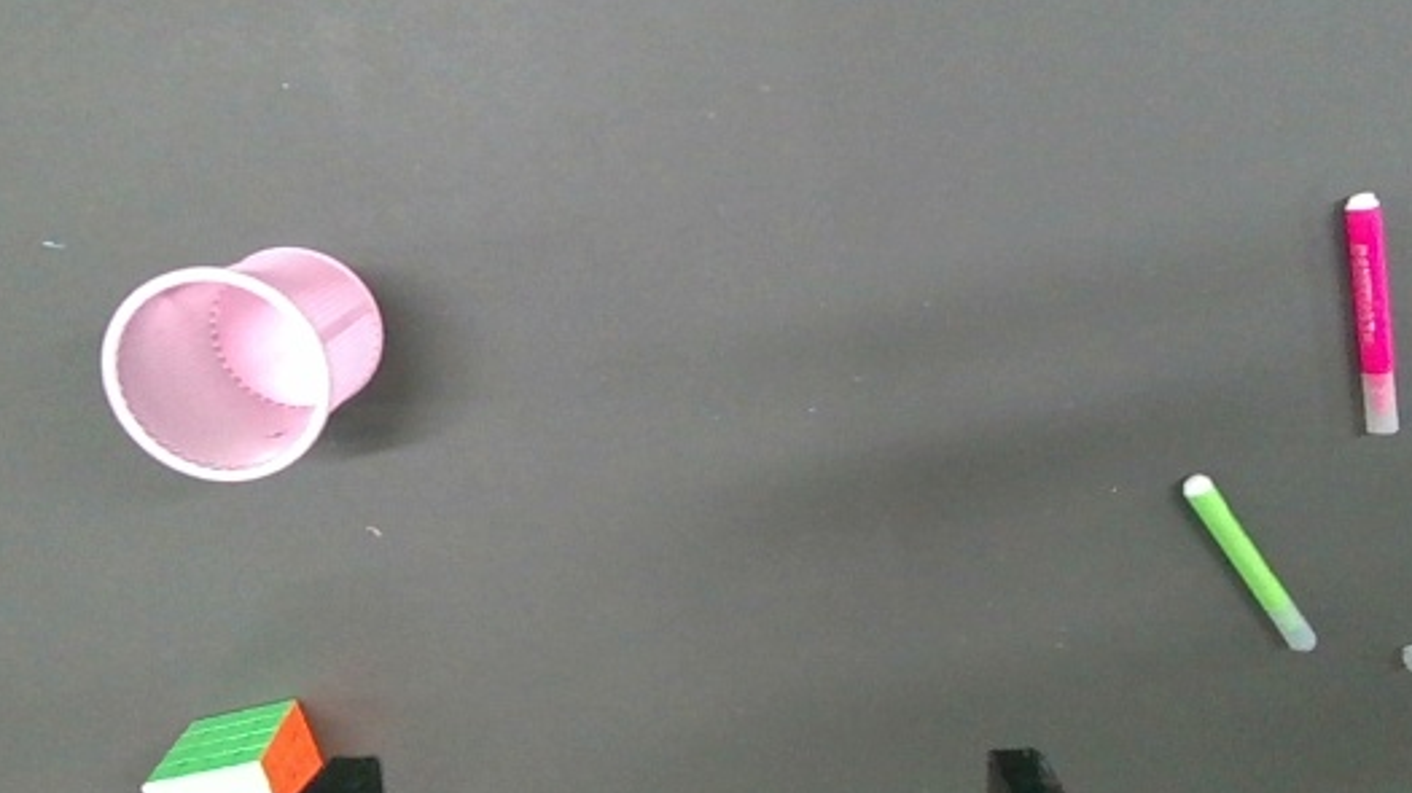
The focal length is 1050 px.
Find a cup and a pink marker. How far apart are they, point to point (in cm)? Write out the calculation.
Cup: pixel (229, 364), depth ≈ 50.9 cm
Pink marker: pixel (1367, 248), depth ≈ 54.1 cm
Gap across the image ≈ 58.1 cm
Depth gap = 54.1 - 50.9 = 3.2 cm
Distance = √(gap across the image² + depth gap²) = √(58.1² + 3.2²) = 58.2 cm
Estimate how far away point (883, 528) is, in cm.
57.5
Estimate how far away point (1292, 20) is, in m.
0.511
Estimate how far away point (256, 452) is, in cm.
47.9
